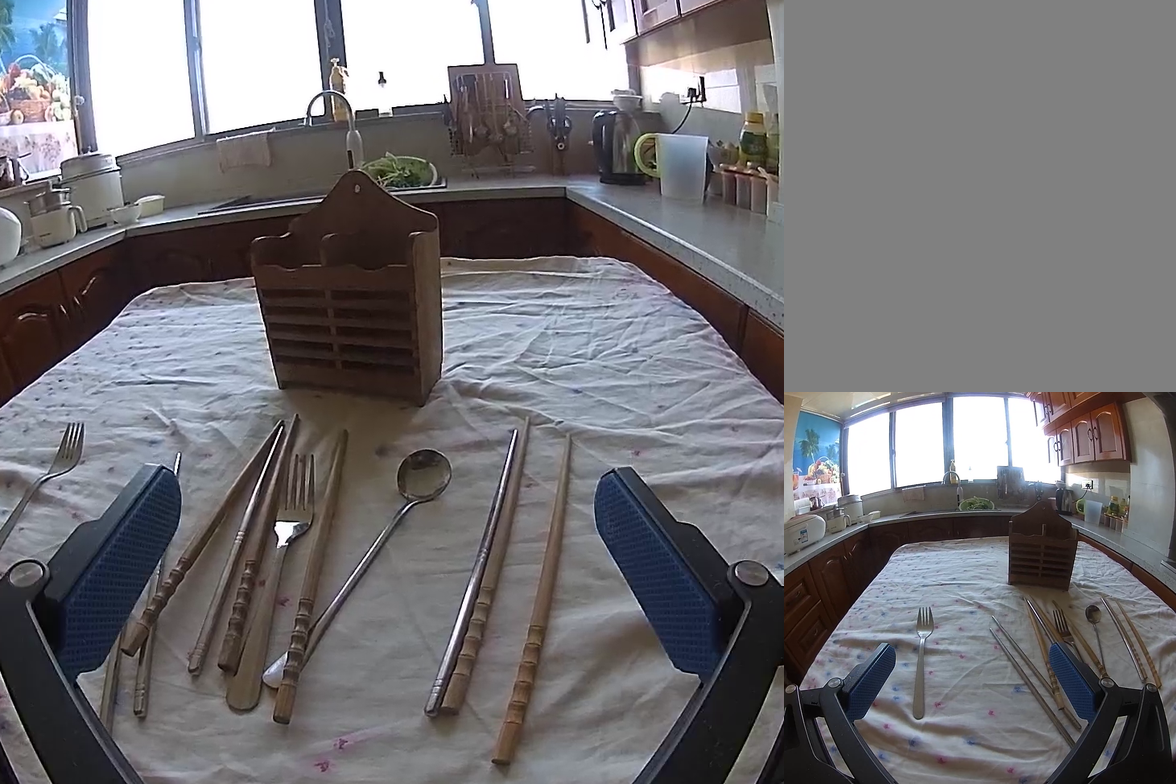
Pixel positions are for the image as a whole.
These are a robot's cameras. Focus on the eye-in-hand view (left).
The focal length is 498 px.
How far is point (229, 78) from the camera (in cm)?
202.1
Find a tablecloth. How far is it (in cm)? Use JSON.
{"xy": [617, 369], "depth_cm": 41.4}
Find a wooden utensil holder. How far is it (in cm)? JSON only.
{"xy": [349, 314], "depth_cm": 39.8}
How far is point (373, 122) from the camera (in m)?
1.833
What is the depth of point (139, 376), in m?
0.498
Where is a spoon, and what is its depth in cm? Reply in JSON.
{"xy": [376, 546], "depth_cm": 25.9}
